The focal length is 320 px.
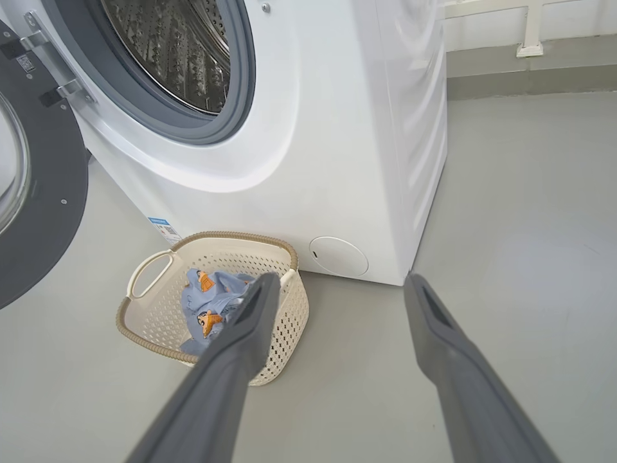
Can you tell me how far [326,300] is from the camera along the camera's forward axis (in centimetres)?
57.1

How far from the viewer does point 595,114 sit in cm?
70.8

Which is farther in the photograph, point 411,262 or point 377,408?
point 411,262

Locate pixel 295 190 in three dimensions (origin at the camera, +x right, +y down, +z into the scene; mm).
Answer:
(-18, -58, 454)

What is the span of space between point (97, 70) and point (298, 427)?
0.581m

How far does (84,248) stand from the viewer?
0.995m

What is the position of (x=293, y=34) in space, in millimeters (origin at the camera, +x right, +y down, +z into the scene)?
(-14, -187, 303)

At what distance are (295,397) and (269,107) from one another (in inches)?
15.60

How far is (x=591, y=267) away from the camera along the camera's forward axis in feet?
1.475

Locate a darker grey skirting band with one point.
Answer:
(596, 71)

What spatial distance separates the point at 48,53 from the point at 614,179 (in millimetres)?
973

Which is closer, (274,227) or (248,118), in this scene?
(248,118)

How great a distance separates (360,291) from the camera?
560 mm

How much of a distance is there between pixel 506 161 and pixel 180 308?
2.447 ft

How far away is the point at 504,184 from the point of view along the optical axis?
639 millimetres

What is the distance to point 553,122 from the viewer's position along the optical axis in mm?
735

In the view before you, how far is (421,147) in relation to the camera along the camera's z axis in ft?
1.671

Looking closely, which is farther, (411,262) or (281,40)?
(411,262)
